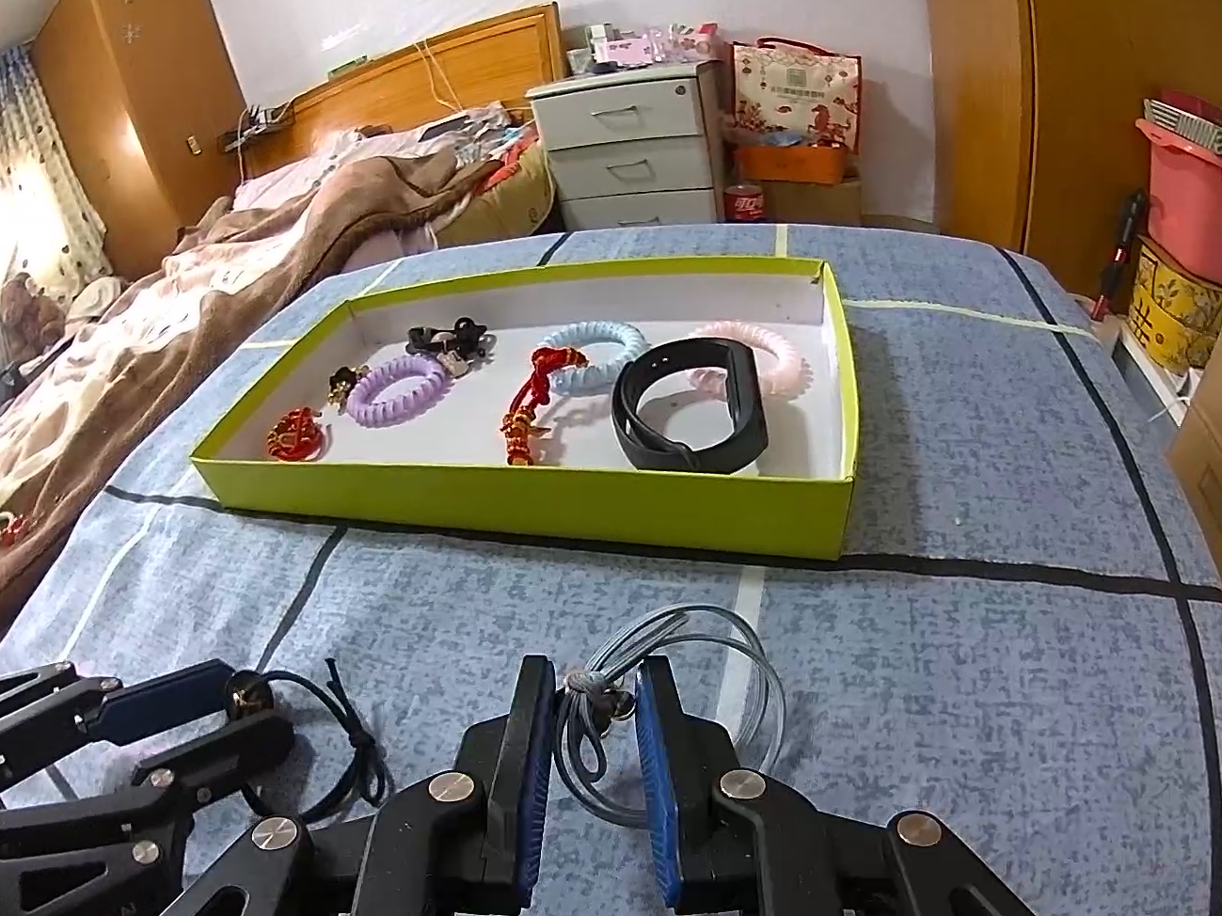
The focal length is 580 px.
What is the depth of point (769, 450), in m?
0.20
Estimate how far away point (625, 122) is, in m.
1.06
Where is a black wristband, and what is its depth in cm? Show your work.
Pixel: (648, 452)
Endpoints: (612, 421), (761, 397)
Size in pixels = √((761 − 612)² + (421 − 397)²) = 151 px
True size ≈ 5.2 cm
Distance from the camera = focal length × true size / size in pixels = 580 × 5.2 / 151 = 20.0 cm
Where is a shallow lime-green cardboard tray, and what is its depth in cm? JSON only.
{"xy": [773, 515], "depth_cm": 15.3}
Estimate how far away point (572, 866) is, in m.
0.12
